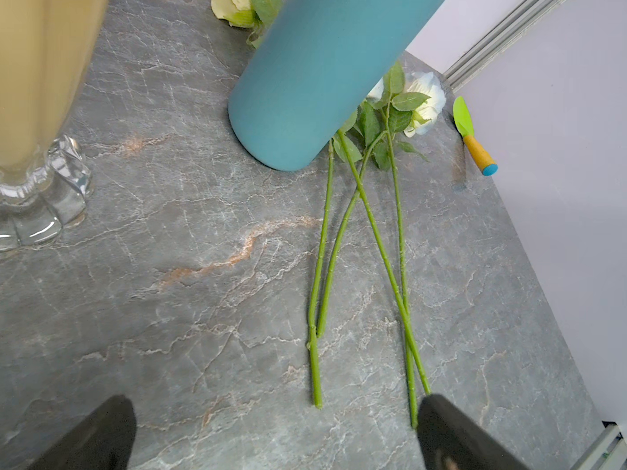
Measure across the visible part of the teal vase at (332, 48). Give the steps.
True span ≈ 8.4 cm
Edge pixels: (282, 8), (375, 83)
Apparent span = sqrt((375 - 282)^2 + (83 - 8)^2) = 119 px
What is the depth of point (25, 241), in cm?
17.1
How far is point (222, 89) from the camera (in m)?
0.300
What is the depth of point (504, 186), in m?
0.621
